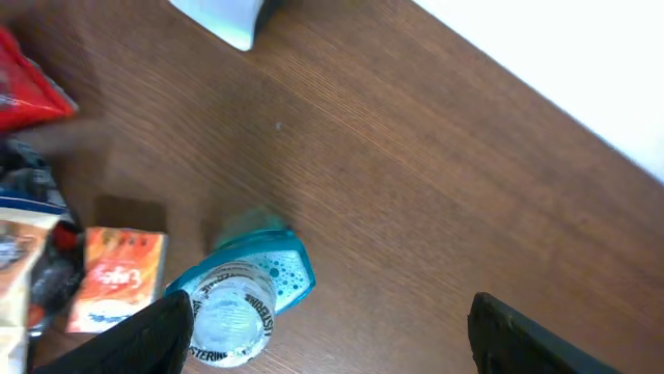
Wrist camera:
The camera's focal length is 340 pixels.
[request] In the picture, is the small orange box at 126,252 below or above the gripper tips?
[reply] In the picture, the small orange box at 126,252 is above the gripper tips.
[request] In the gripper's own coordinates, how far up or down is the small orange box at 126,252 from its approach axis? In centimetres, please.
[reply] It's 7.4 centimetres down.
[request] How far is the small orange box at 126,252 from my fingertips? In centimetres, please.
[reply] I'd put it at 20.8 centimetres.
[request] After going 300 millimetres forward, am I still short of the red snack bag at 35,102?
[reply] no
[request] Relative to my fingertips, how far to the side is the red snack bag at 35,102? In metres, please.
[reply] Just about 0.214 metres left.
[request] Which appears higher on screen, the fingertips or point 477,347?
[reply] In the photo, the fingertips appear higher than point 477,347.
